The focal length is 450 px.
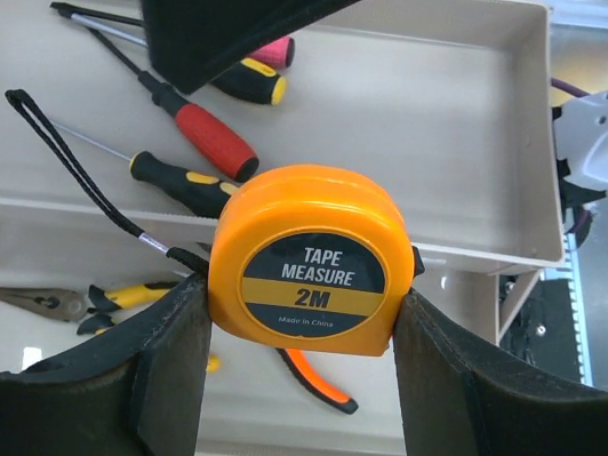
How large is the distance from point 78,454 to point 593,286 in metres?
0.542

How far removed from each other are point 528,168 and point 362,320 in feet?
0.646

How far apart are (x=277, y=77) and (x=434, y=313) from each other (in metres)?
0.203

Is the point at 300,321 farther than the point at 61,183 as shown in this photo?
No

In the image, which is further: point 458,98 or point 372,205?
point 458,98

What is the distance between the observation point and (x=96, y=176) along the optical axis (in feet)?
0.880

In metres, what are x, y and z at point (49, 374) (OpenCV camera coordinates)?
(-0.038, 0.022, 0.066)

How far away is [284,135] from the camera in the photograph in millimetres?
283

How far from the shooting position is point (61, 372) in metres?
0.068

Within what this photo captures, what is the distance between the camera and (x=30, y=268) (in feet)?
1.025

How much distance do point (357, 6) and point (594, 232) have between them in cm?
38.7

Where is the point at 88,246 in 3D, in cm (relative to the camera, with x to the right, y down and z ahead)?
(-15.4, 1.3, 31.8)

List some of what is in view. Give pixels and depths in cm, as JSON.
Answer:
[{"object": "orange tape measure", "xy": [312, 256], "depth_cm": 11.9}]

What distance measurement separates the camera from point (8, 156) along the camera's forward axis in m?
0.268

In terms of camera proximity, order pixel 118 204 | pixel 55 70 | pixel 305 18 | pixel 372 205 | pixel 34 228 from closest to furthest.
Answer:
pixel 305 18 < pixel 372 205 < pixel 118 204 < pixel 55 70 < pixel 34 228

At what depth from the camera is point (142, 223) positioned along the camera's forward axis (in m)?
0.230

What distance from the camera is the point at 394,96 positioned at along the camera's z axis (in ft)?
0.971

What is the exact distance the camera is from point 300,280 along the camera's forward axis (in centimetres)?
12.3
